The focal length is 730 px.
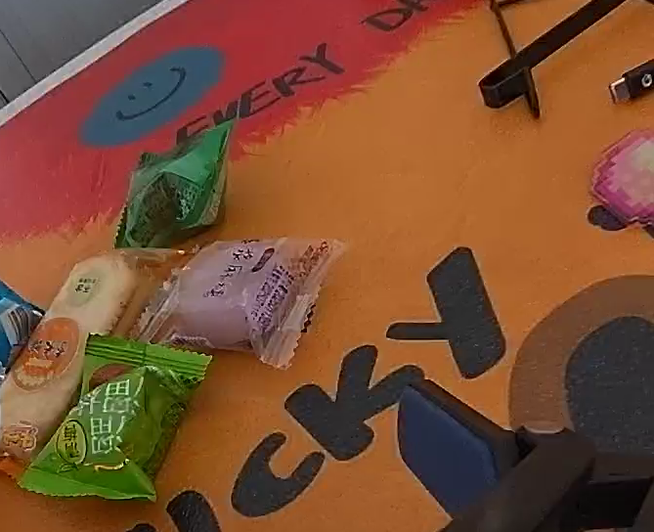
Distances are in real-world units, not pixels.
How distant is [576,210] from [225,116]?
0.617ft

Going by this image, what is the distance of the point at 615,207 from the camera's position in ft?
0.724

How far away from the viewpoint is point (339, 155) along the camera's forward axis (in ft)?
0.971

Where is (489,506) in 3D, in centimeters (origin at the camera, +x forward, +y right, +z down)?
(7.8, 1.9, 2.7)

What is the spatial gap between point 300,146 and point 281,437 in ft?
0.468

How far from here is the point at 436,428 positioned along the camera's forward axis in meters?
0.117

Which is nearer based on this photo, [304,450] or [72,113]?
[304,450]

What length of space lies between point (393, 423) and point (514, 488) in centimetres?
12.0

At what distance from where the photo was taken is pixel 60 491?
7.78 inches

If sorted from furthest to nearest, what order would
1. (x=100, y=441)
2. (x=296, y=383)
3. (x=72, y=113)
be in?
1. (x=72, y=113)
2. (x=296, y=383)
3. (x=100, y=441)

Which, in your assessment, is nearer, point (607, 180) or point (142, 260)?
point (607, 180)

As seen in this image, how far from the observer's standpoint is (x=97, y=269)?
0.257 m

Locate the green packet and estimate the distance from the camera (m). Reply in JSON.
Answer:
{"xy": [116, 427], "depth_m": 0.199}

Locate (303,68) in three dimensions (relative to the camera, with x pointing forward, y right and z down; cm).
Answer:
(35.5, -1.0, -9.8)

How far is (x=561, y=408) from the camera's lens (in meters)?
0.185

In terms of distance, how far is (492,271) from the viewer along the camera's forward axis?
0.739ft

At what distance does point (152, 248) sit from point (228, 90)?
140 millimetres

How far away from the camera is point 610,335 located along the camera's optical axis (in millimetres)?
193
